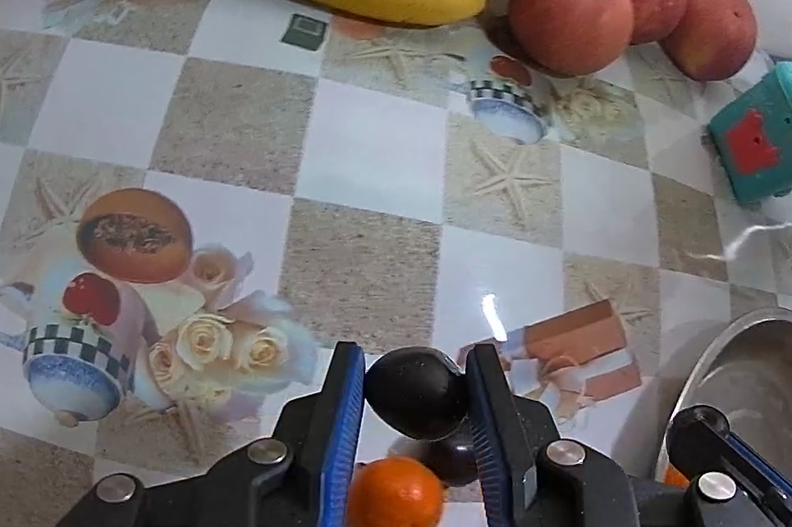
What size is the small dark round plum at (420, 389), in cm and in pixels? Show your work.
Real span ≈ 2.1 cm
Edge pixels: (387, 423), (450, 360)
Span in the image = √((450 − 387)² + (423 − 360)²) = 89 px
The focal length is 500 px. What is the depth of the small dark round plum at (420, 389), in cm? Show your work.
Distance = focal length × real span ÷ span in the image = 500 × 2.1 ÷ 89 = 11.8 cm
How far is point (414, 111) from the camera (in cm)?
23.9
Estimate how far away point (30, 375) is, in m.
0.153
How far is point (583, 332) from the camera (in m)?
0.229
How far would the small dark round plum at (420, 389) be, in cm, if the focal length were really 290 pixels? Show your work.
Distance = focal length × real span ÷ span in the image = 290 × 2.1 ÷ 89 = 6.8 cm
